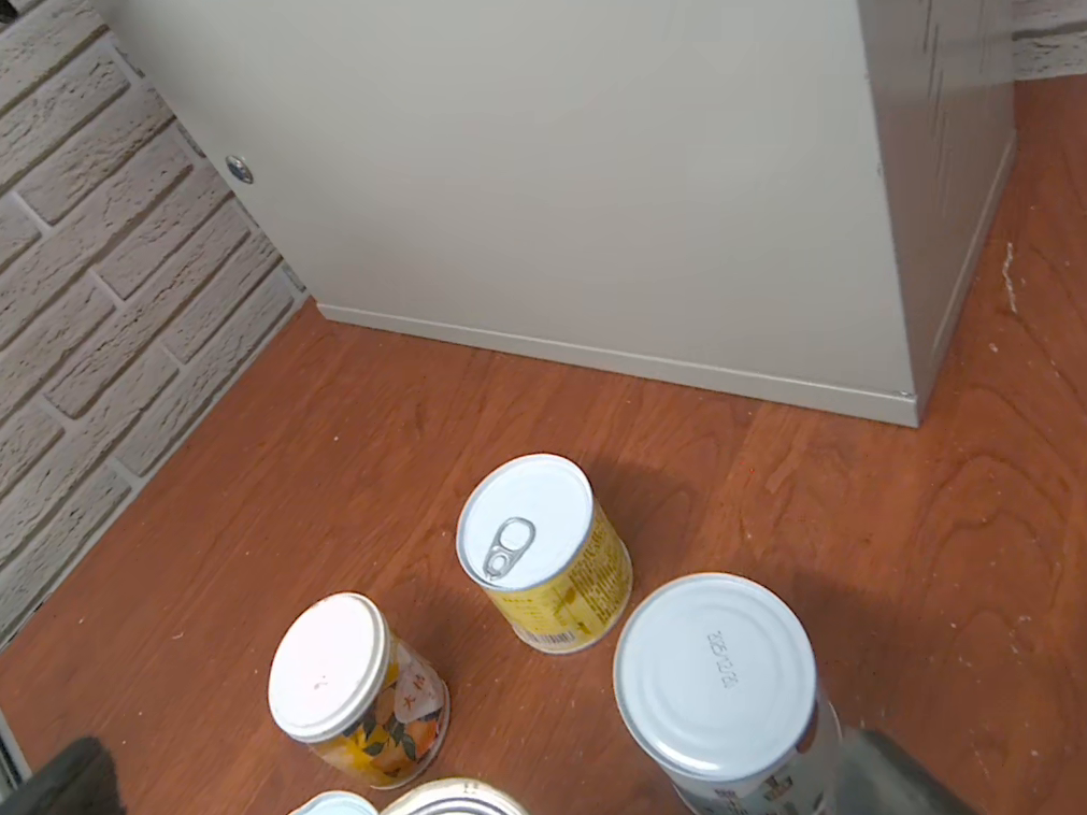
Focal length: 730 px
Is the tall can at pixel [539, 544]'s width under 2 in?
A) No
B) Yes
A)
how far apart the white can at pixel [725, 710] and the tall can at pixel [539, 544]
A) 2 in
B) 4 in
C) 3 in
B)
Which one is more in the foreground, the tall can at pixel [539, 544] or the white can at pixel [725, 710]?
A) the tall can
B) the white can
B)
